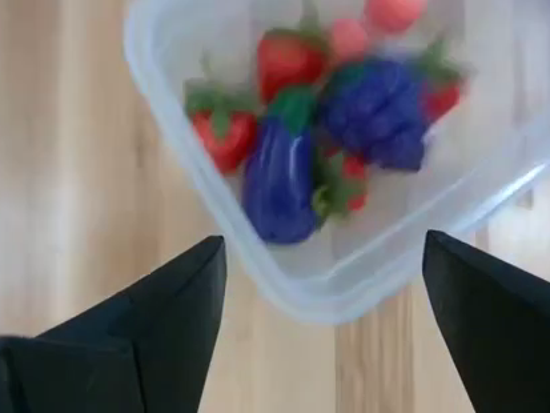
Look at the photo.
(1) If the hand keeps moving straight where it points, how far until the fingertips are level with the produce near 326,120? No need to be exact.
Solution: 4 in
